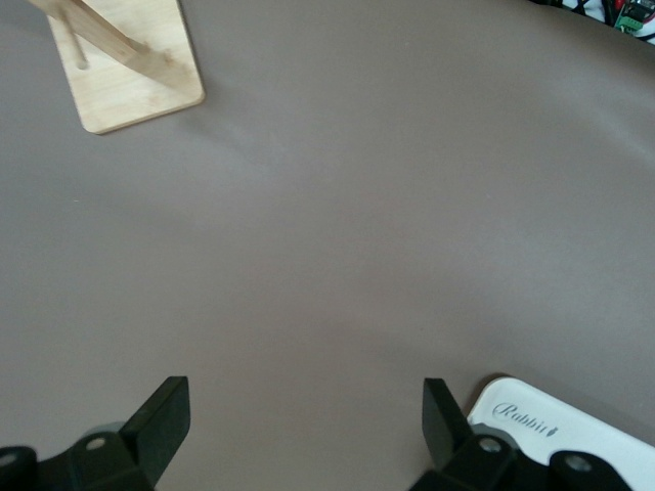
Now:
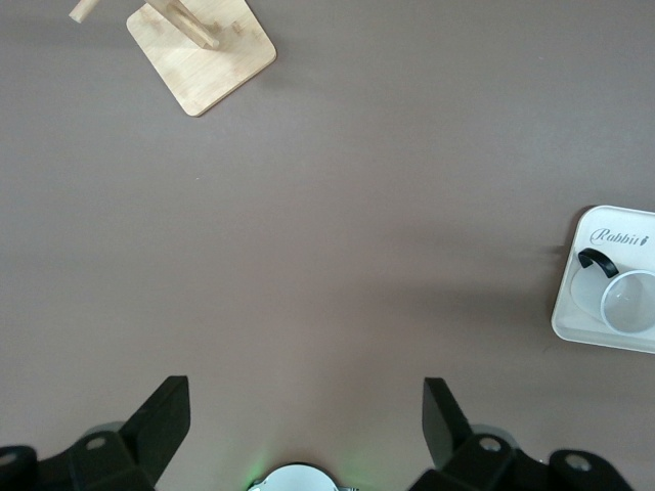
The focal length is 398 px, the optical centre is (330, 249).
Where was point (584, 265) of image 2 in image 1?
hidden
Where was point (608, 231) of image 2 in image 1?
[515, 408]
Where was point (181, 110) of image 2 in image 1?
[79, 122]
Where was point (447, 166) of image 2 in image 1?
[356, 279]
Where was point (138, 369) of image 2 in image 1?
out of view
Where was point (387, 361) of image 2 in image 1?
[226, 478]
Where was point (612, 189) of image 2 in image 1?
[531, 363]
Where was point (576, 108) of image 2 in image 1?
[514, 262]
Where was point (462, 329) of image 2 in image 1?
[321, 468]
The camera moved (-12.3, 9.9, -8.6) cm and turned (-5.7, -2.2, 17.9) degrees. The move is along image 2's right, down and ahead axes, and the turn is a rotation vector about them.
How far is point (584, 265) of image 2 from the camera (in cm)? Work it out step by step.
Same point in image 1: hidden, so can't triangulate
Depth by eye ≈ 59.7 cm
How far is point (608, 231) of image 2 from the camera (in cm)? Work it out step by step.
Same point in image 1: (515, 408)
Lens distortion: small
Without the rotation = (515, 408) rotated by (5.7, 2.2, -17.9) degrees = (562, 302)
Disparity in y = 302 − 231 = 71 px
Pixels from centre = 302 − 249 = 53 px
Depth = (focal length × move down − pixels from centre × move ahead) ÷ disparity = (398 × 9.9 − 53 × (-8.6)) ÷ 71 = (3940.2 − (-455.8)) ÷ 71 = 4396 ÷ 71 = 61.9 cm
